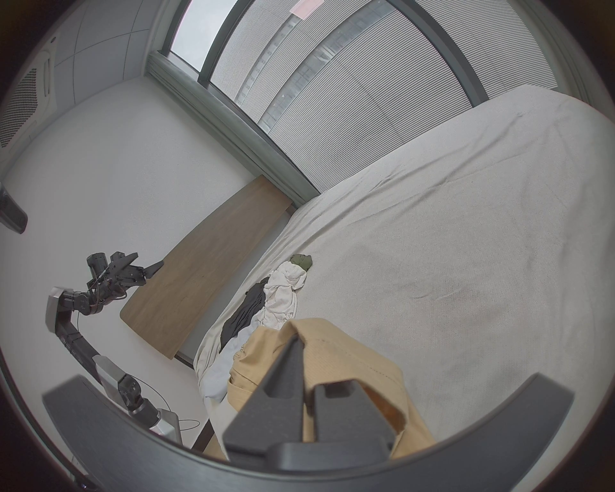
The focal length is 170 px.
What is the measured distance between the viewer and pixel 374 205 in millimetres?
539

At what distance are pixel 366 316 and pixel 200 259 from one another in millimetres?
1021

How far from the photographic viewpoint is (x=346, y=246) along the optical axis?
1.616 feet

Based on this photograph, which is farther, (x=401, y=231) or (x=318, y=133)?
(x=318, y=133)

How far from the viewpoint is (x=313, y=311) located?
0.39 metres

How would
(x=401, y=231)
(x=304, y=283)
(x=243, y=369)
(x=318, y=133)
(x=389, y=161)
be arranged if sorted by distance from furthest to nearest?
(x=318, y=133) > (x=389, y=161) > (x=304, y=283) > (x=401, y=231) > (x=243, y=369)

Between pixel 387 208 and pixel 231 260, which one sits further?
pixel 231 260

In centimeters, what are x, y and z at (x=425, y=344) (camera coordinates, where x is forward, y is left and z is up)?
(16.9, -15.6, -12.8)

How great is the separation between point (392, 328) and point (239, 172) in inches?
63.17

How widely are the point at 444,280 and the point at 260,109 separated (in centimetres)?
166.1

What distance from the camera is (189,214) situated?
1.02m

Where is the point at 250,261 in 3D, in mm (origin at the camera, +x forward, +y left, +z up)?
(1184, 414, -106)

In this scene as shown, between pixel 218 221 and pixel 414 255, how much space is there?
3.815 ft

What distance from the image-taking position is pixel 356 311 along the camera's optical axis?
0.30 m

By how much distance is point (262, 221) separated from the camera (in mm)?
1291

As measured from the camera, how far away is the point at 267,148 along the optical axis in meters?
1.20

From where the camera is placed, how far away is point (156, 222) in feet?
2.79

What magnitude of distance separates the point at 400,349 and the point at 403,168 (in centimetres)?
65.1

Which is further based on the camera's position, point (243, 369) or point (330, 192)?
point (330, 192)

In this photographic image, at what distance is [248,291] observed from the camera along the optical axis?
0.76m

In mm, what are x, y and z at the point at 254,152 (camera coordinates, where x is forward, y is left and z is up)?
(1230, 428, 776)

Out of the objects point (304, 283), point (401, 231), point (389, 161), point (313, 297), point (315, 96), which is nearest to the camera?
point (401, 231)

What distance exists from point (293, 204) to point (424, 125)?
4.041 ft
